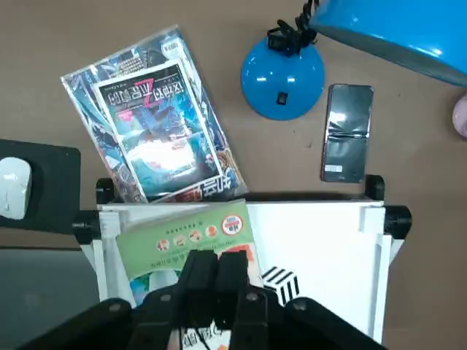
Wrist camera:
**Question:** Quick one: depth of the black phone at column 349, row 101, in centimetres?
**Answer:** Depth: 48.2 centimetres.

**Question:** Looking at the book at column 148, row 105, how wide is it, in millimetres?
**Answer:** Just about 141 millimetres.

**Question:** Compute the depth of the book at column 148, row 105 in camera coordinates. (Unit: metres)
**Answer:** I'd estimate 0.456 metres.

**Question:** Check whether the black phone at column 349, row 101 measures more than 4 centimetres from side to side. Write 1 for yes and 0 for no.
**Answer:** 1

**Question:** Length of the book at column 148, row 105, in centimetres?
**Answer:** I'd say 20.7 centimetres.

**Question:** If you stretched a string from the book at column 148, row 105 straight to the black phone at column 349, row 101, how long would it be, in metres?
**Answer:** Approximately 0.337 metres.

